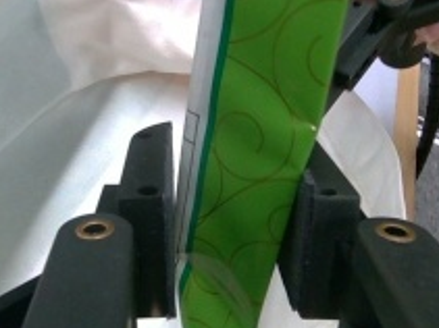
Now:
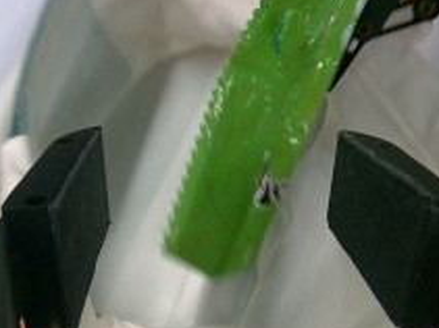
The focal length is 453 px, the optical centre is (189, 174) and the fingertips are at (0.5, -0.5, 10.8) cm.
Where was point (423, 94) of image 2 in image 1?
[355, 125]
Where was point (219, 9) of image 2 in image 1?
[169, 34]
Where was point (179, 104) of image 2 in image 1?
[119, 123]
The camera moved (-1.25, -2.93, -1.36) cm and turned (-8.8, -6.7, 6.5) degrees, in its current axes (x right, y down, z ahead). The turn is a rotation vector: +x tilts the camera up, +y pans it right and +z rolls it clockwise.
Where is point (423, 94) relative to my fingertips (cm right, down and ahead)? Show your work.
In image 1: (355, 125)
Lens distortion: small
Without the rotation = (355, 125) rotated by (8.8, 6.7, -6.5) degrees = (413, 25)
Shift in y = 25 - 94 = -69 px
Pixels from centre = 25 - 174 = -149 px
Depth = (focal length * move down - pixels from centre * move ahead) / shift = (453 * (-2.93) - (-149) * (-1.36)) / (-69) = (-1327.29 - 202.64) / (-69) = -1529.93 / (-69) = 22.2 cm
Right of the camera: about 11.6 cm
Down from the camera: about -4.0 cm
Offset = (right, down, depth) - fingertips = (11.6, -4.0, 22.2) - (0.5, -0.5, 10.8) = (11.1, -3.5, 11.4) cm
Between the fingers? no
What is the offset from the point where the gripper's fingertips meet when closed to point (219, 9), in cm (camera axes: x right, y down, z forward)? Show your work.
In image 1: (169, 34)
Lens distortion: small
Without the rotation = (169, 34) rotated by (8.8, 6.7, -6.5) degrees = (202, -46)
Shift in y = -46 - 9 = -55 px
Pixels from centre = -46 - 174 = -220 px
Depth = (focal length * move down - pixels from centre * move ahead) / shift = (453 * (-2.93) - (-220) * (-1.36)) / (-55) = (-1327.29 - 299.2) / (-55) = -1626.49 / (-55) = 29.6 cm
Right of the camera = (x - centre x) * depth / focal length = (219 - 189) * 29.6 / 453 = 2.0 cm
Down from the camera = (y - centre y) * depth / focal length = (9 - 174) * 29.6 / 453 = -10.8 cm
Offset = (right, down, depth) - fingertips = (2.0, -10.8, 29.6) - (0.5, -0.5, 10.8) = (1.5, -10.3, 18.8) cm
Between the fingers? no
